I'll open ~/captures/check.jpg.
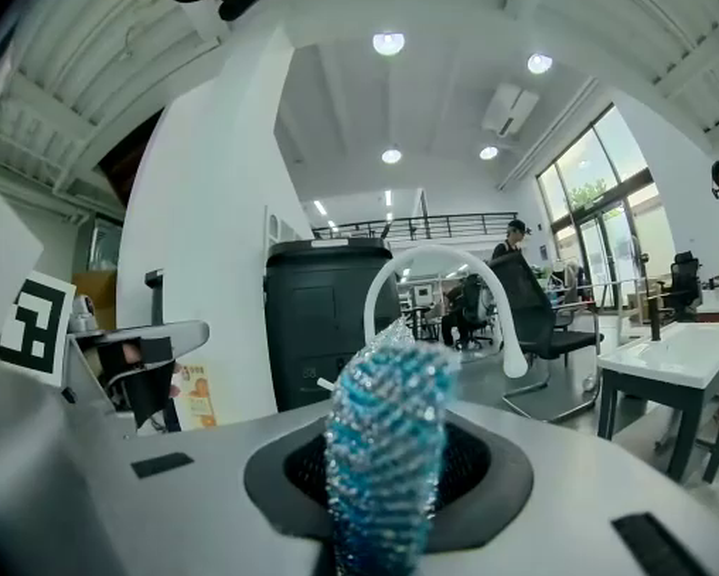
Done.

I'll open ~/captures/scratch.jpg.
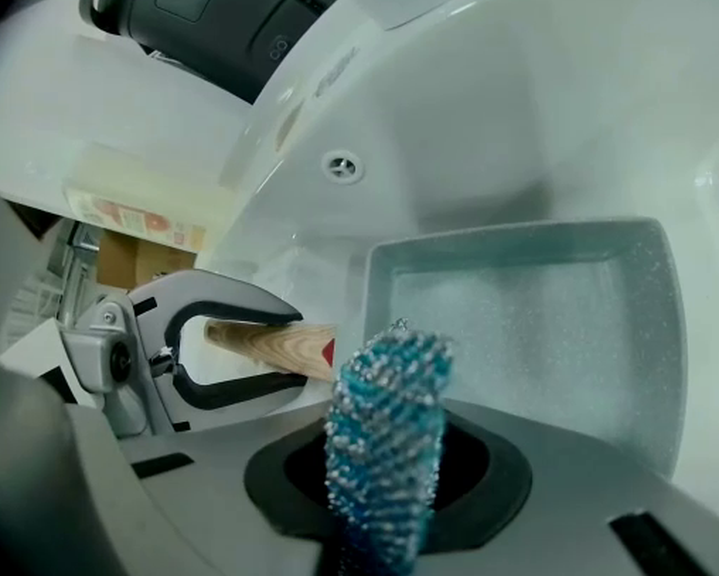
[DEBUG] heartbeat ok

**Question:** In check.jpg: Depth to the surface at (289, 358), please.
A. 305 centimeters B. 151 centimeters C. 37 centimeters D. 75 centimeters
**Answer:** D

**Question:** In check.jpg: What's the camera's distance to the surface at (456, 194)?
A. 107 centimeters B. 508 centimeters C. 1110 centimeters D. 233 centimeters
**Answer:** B

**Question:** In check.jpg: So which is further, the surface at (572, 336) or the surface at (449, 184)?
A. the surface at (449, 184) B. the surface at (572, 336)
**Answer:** A

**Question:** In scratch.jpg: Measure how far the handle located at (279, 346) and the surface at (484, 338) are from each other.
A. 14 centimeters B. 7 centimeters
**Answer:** A

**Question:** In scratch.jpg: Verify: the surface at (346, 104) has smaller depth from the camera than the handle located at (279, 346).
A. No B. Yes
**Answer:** B

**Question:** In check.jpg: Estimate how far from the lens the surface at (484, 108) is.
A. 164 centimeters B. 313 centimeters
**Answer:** B

